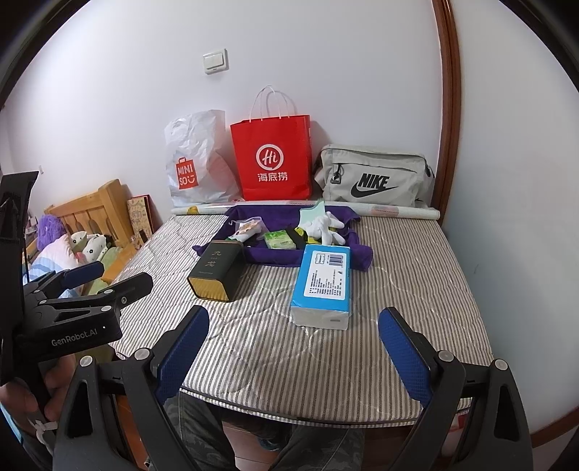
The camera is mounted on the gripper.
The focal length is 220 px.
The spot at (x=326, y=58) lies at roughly fifty-two centimetres from the camera.
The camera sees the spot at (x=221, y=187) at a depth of sixty-nine centimetres.
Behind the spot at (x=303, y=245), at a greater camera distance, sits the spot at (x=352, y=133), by eighteen centimetres.
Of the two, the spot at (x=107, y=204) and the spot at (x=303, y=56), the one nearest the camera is the spot at (x=303, y=56).
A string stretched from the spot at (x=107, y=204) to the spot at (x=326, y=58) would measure one hundred seventeen centimetres.
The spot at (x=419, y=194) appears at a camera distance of sixty-four centimetres.
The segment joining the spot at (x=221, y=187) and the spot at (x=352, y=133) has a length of forty-eight centimetres.
